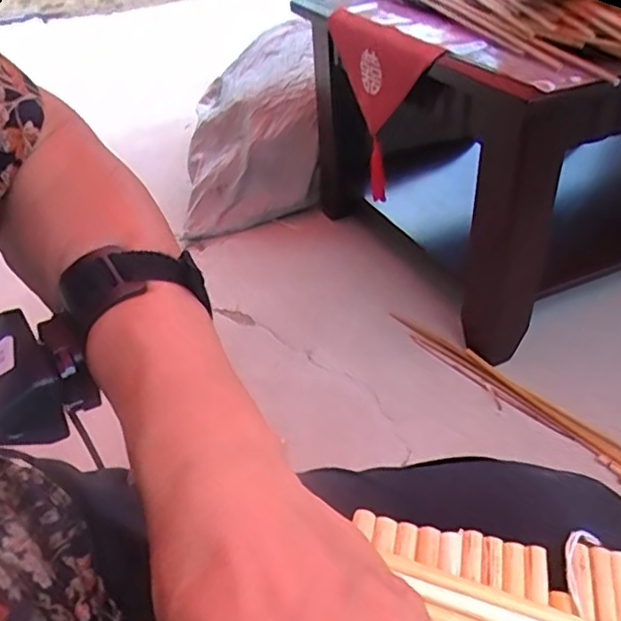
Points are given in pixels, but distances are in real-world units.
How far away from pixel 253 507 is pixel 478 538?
102 mm

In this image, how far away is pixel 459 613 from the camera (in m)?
0.219

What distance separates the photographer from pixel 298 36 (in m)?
1.596

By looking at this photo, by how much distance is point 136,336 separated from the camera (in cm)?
24.2

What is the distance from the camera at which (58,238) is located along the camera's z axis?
0.280 metres

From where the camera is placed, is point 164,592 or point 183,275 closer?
point 164,592

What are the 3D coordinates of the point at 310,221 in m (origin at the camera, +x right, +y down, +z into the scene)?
(0.000, -0.214, 1.464)

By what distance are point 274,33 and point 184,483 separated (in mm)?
1723

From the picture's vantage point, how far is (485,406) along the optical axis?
0.989 m

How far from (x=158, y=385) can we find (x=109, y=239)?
87 mm

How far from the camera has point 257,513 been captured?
0.653 ft

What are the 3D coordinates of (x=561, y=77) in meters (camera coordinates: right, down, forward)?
(0.292, -0.270, 0.705)

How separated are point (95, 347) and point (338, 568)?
13.3 centimetres

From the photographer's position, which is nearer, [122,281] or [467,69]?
[122,281]

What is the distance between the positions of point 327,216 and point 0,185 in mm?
1221

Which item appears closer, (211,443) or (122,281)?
(211,443)

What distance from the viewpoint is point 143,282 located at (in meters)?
0.262

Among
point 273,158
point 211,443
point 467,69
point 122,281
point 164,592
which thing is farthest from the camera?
point 273,158

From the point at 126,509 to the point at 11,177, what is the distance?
0.592 feet

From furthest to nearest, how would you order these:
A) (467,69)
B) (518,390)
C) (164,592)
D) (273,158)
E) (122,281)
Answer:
(273,158) > (518,390) > (467,69) > (122,281) > (164,592)

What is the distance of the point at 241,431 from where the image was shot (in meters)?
0.227

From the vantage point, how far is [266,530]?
193mm

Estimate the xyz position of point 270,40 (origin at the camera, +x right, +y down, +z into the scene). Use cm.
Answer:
(-10.8, -72.9, 164.2)
